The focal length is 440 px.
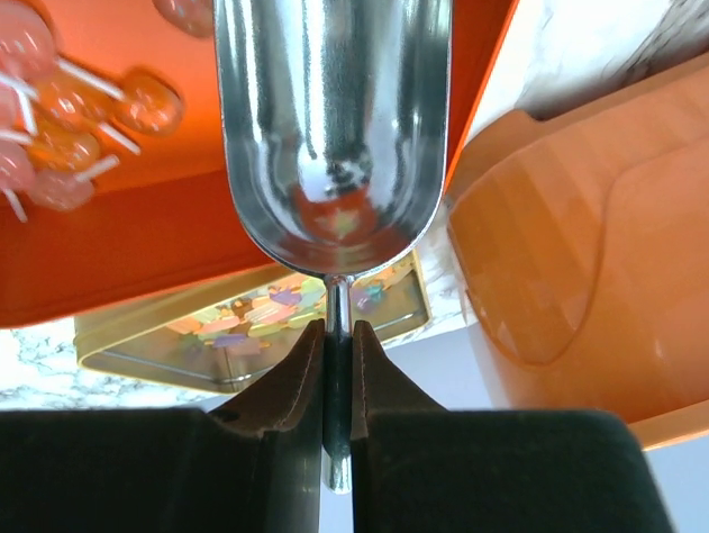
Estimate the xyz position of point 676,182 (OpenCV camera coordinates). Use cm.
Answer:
(14.1, -3.7, 18.9)

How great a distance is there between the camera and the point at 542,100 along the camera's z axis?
235 mm

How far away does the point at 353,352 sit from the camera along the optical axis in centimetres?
11.0

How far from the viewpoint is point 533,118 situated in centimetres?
24.5

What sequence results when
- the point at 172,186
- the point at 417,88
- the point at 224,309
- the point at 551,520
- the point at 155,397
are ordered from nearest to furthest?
the point at 551,520 < the point at 417,88 < the point at 172,186 < the point at 224,309 < the point at 155,397

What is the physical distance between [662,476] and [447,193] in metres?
0.54

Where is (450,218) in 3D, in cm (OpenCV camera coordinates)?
(5.8, -2.9, 26.7)

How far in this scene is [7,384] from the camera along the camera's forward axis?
13.82 inches

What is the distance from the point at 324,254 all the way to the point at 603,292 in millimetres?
130

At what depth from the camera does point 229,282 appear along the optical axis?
0.667 feet

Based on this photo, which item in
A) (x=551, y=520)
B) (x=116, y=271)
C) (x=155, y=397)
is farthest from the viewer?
(x=155, y=397)

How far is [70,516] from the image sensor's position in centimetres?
2.9

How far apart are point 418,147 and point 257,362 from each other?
0.993 ft

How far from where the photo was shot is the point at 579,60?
215mm

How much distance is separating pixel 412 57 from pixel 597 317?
5.34 inches

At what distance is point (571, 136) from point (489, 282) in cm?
8.2

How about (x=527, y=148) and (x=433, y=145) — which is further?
(x=527, y=148)

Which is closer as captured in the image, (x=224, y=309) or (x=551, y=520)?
(x=551, y=520)

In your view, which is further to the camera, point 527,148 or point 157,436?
point 527,148

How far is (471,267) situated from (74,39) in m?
0.20

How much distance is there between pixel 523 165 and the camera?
218 millimetres

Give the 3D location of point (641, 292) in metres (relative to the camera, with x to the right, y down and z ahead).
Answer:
(0.116, 0.011, 0.176)

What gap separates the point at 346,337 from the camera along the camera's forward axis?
11.9 centimetres
